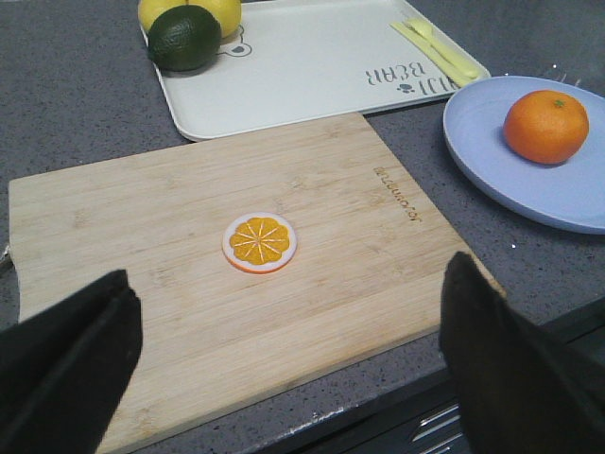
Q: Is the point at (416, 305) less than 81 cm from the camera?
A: Yes.
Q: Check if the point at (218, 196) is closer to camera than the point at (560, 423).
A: No.
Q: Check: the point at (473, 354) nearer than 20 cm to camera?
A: Yes.
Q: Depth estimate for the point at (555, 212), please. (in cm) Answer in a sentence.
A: The depth is 42.0 cm.
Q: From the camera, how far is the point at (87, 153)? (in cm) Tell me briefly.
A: About 43.0 cm.
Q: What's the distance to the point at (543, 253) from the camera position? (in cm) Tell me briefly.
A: About 39.3 cm.
